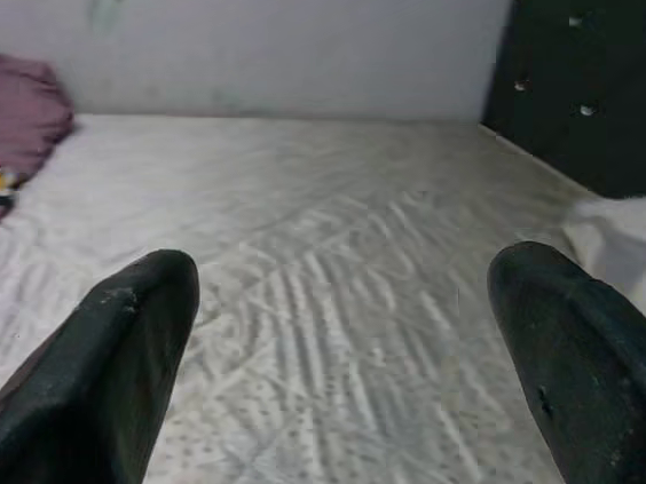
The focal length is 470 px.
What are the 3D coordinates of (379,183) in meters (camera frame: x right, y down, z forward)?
(0.120, -0.124, 1.000)

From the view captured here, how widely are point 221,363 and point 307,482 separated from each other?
169 millimetres

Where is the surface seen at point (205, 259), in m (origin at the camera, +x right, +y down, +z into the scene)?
(-0.177, 0.026, 0.700)

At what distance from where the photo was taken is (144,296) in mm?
73

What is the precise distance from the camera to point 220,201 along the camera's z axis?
86.0cm

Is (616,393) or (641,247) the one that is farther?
(641,247)

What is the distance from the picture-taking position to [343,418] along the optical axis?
47.1 centimetres

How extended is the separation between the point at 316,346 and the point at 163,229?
357 mm

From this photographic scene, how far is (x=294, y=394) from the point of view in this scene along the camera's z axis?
49.1 centimetres

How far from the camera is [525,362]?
88 mm

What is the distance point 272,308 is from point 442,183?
1.882 feet

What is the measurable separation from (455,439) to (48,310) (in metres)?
0.493

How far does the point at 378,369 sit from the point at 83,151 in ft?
2.703

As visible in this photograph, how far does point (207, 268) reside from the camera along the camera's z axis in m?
0.680

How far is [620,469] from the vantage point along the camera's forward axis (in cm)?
6.4

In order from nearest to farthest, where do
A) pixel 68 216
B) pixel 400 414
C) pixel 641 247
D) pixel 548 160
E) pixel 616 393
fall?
pixel 616 393, pixel 400 414, pixel 641 247, pixel 68 216, pixel 548 160

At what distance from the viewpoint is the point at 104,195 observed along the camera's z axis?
847 mm

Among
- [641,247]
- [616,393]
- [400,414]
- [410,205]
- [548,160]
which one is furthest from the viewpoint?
[548,160]

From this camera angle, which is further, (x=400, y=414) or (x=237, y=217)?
(x=237, y=217)

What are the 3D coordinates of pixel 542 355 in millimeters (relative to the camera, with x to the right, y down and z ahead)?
(38, 20, 81)

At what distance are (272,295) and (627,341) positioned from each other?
23.12 inches

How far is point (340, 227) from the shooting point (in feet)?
2.704

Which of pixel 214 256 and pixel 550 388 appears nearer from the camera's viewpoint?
pixel 550 388
